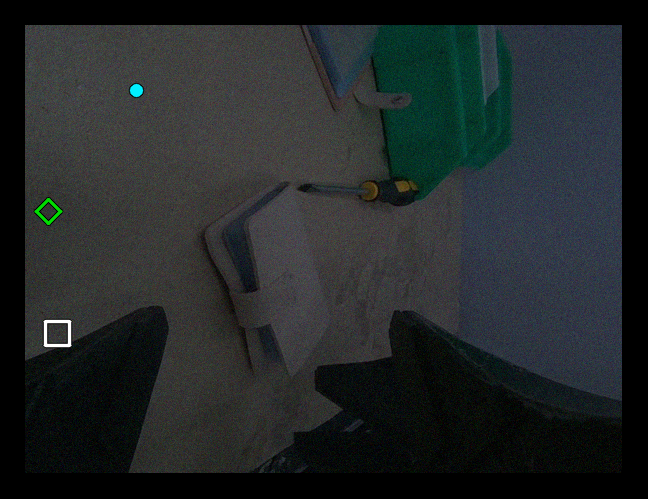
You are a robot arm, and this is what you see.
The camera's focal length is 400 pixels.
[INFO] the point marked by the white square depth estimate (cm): 15.4
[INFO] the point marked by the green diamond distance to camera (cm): 15.0
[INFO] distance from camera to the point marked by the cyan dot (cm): 18.2
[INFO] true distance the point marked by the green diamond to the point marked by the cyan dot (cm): 7.0
